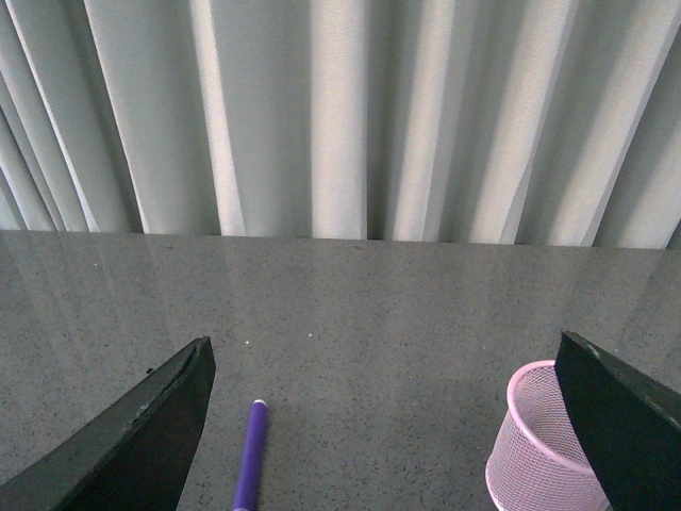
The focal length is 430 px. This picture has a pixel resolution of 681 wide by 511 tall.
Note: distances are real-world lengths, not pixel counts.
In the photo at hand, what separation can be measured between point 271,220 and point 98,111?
29.0 cm

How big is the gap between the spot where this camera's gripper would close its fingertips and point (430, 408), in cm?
33.0

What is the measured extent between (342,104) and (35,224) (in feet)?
1.703

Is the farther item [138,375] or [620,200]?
[620,200]

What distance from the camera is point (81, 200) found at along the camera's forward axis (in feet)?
2.087

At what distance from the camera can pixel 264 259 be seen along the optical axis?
2.047 feet

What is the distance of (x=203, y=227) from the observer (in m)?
0.715

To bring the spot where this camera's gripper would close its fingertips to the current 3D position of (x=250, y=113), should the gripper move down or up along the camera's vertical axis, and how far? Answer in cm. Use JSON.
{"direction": "up", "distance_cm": 22.0}

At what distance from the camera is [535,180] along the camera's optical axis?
0.645 meters

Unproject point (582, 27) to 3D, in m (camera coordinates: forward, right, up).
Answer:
(0.536, 0.309, 0.299)

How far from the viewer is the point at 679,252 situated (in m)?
0.674

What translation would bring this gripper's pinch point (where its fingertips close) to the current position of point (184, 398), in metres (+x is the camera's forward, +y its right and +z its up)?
(-0.018, -0.040, -0.006)

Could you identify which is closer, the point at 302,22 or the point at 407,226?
the point at 302,22

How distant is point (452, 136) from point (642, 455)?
1.880ft

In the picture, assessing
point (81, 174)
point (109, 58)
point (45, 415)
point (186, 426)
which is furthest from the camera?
point (81, 174)

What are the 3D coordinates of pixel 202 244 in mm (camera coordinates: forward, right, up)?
(659, -214, 27)

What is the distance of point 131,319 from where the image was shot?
1.644 feet

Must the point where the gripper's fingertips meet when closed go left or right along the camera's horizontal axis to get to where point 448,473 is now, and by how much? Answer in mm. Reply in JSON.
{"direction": "right", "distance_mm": 80}

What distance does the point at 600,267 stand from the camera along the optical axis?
630 millimetres

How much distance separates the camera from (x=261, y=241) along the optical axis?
0.667 metres

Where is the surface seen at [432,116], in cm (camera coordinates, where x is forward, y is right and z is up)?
(56.2, 12.3, 19.3)

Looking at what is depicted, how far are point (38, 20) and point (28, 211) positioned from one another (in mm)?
284

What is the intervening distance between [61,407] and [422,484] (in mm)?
335

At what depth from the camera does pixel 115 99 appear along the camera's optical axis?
540mm

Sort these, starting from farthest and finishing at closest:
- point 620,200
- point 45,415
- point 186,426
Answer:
1. point 620,200
2. point 45,415
3. point 186,426

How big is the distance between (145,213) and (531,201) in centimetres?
60.4

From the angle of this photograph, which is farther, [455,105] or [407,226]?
[407,226]
